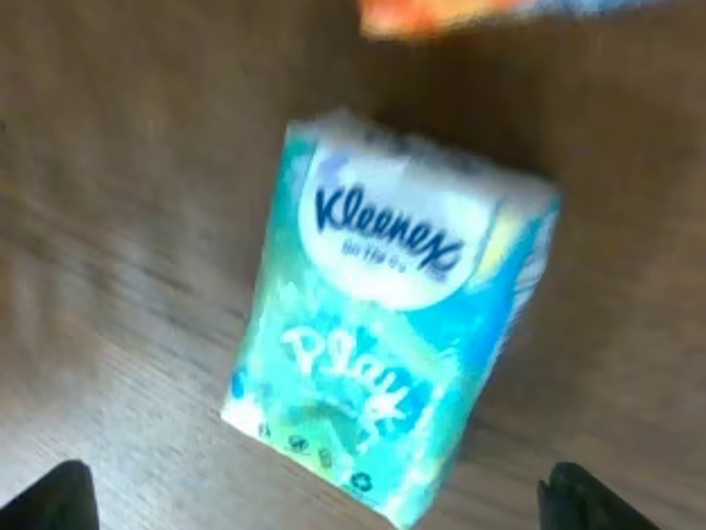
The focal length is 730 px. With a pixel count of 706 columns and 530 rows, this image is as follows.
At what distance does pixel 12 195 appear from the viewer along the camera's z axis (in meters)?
0.231

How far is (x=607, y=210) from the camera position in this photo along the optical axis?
0.484ft

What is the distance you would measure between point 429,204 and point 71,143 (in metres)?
0.131

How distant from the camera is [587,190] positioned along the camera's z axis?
0.149m

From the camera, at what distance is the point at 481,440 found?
0.563 feet

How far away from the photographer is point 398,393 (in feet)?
0.475

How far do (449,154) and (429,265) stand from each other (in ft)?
0.069

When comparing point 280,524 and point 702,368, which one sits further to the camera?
point 280,524

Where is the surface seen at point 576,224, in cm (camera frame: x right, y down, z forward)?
(4.5, -0.8, 15.1)

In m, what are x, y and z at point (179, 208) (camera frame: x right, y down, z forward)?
(-0.048, -0.016, 0.199)

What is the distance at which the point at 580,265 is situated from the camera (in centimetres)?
15.2

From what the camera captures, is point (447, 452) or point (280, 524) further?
point (280, 524)

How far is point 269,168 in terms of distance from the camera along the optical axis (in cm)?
18.3

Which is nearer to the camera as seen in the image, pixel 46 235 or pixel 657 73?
pixel 657 73

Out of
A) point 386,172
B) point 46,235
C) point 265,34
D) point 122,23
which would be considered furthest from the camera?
point 46,235

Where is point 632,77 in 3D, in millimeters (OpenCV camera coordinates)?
(53, -36, 140)

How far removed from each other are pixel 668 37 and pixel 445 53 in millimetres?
43

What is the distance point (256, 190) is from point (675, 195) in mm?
97

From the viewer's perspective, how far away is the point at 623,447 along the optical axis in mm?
157

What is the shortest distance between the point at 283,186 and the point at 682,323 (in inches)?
3.24

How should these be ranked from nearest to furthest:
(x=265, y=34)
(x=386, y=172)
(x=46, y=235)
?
(x=386, y=172) → (x=265, y=34) → (x=46, y=235)

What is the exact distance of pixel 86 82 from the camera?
20.6 centimetres

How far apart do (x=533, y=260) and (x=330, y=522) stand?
99mm
